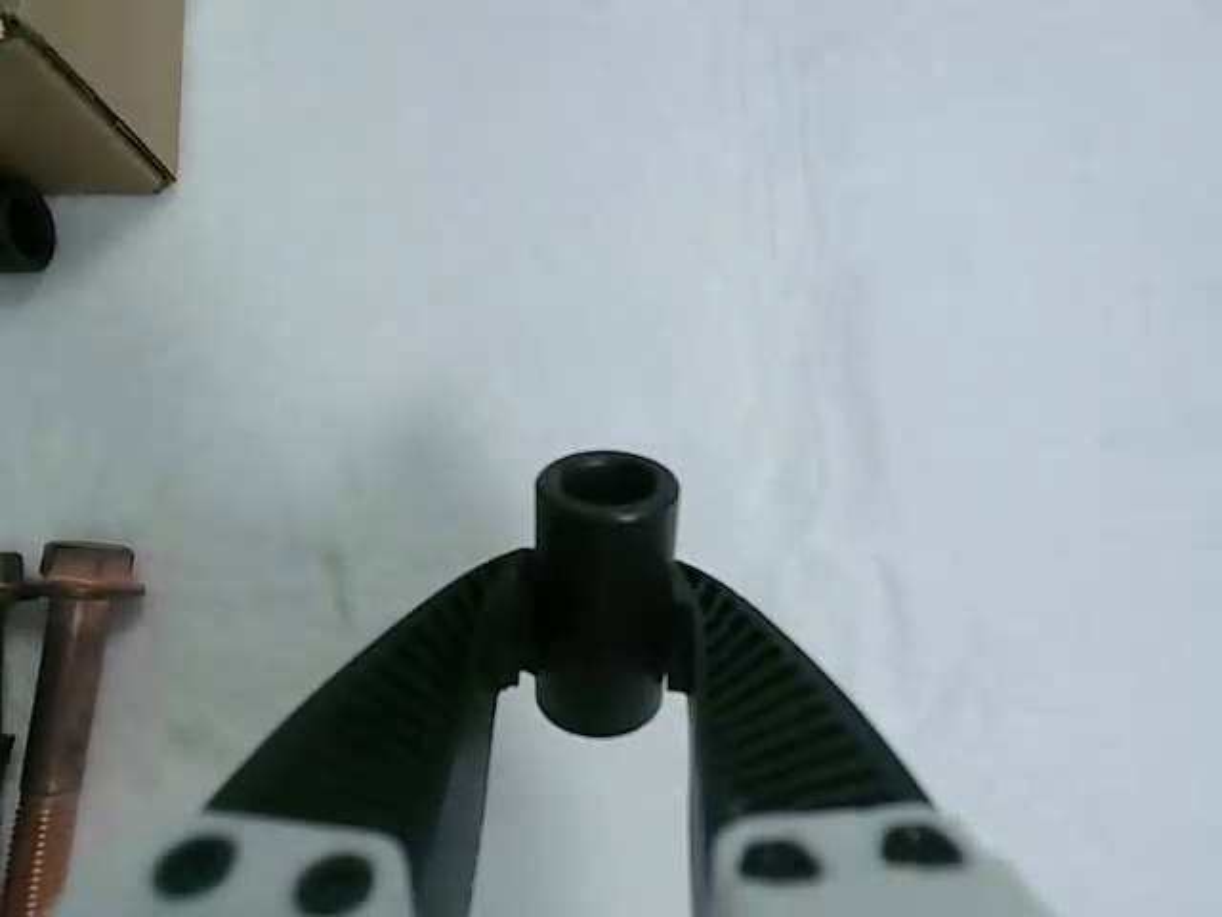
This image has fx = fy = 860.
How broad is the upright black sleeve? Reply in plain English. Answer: About 2.2 cm, judging by the image.
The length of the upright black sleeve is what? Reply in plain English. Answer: It's about 4.4 cm long.
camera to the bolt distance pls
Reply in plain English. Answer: That's 16.1 cm.
